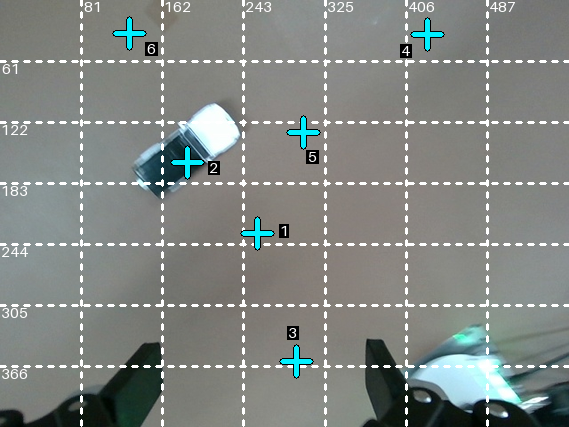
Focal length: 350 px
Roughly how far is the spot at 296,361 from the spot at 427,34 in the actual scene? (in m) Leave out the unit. 0.505
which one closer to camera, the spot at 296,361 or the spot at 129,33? spot at 129,33
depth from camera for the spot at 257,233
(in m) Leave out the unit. 0.478
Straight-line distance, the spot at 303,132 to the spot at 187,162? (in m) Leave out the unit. 0.150
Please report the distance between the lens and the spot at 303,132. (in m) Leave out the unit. 0.439
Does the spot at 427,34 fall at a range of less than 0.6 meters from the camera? yes
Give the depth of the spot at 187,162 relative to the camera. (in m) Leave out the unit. 0.398
